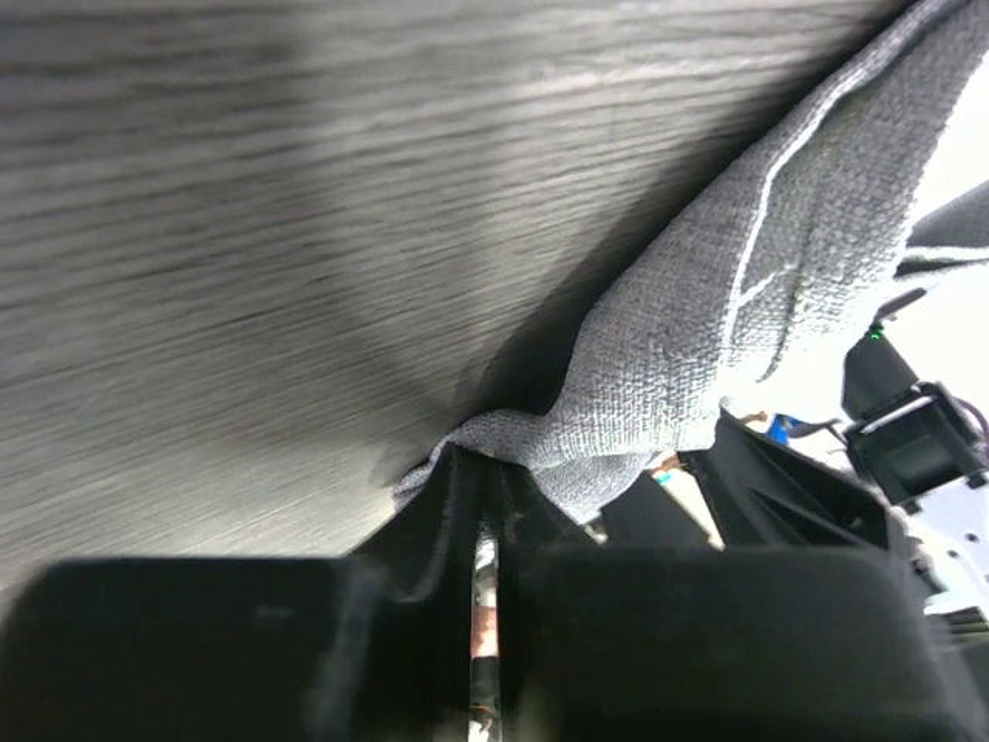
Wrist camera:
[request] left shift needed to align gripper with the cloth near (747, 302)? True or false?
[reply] False
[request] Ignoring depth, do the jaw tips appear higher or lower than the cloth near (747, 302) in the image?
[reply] Lower
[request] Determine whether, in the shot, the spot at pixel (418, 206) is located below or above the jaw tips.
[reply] Above
